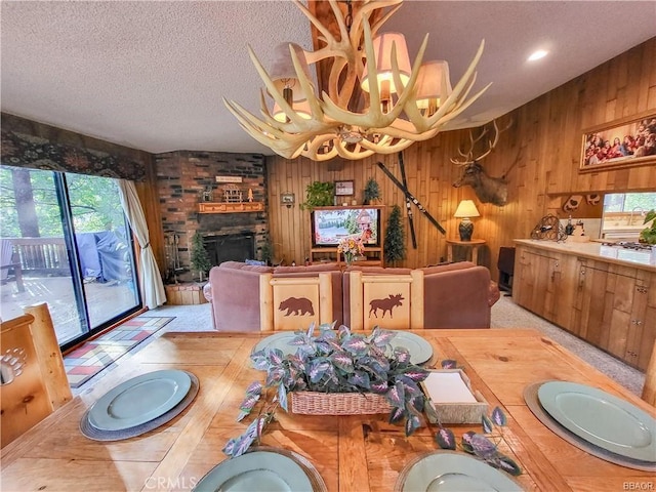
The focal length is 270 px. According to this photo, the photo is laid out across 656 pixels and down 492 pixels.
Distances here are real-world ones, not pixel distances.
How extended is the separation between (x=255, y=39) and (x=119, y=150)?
3148 mm

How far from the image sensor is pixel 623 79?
97.6 inches

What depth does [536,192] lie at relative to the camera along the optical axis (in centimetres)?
365

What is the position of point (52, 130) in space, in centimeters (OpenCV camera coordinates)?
(-286, -120, 281)

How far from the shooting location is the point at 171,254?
4.49 m

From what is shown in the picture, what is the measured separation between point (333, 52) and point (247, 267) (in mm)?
2016

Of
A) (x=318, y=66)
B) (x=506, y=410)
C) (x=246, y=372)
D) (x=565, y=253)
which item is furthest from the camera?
(x=565, y=253)

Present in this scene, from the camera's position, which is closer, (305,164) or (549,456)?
(549,456)

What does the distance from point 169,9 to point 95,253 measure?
336 cm

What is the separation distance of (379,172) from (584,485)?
506cm

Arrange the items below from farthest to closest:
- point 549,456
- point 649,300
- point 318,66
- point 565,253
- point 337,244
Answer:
point 337,244 → point 565,253 → point 649,300 → point 318,66 → point 549,456

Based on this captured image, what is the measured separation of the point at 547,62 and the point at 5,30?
385cm

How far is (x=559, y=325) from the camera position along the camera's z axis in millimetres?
3027

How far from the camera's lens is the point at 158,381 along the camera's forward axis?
1005 mm

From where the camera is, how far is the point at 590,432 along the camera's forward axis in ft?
2.43

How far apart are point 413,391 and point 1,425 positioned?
4.22 ft

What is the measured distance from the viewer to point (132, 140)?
3621 millimetres

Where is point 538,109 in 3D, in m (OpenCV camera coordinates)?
(2.74, -1.78, 3.51)

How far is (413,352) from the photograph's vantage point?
117 cm

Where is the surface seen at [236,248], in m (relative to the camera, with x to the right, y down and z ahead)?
(-1.70, 0.05, 5.02)

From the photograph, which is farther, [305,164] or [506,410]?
[305,164]

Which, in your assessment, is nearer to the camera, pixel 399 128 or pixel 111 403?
pixel 111 403

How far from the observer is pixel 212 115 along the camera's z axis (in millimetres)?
2945
